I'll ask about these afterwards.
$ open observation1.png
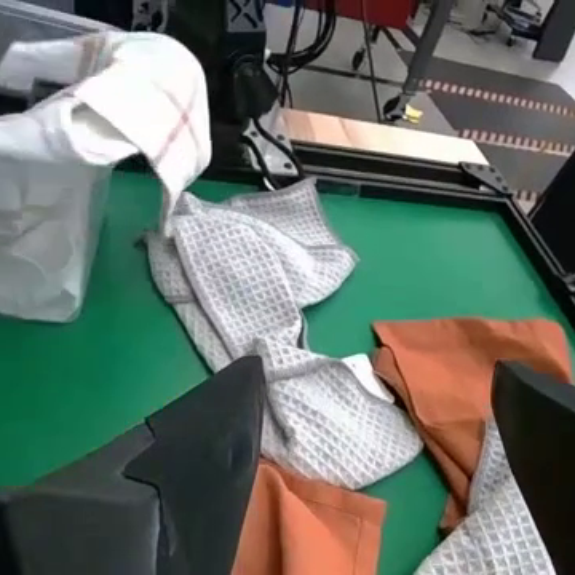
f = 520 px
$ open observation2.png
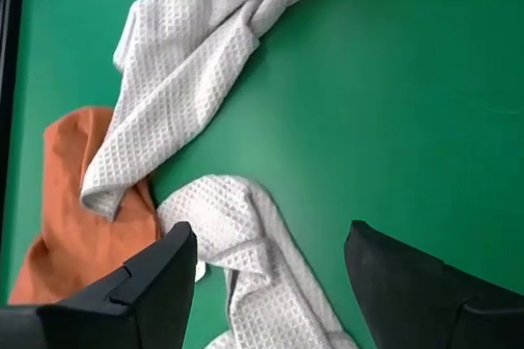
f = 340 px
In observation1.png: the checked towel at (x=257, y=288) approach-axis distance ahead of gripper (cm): 29.0
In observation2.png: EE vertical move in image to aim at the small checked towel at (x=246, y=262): down
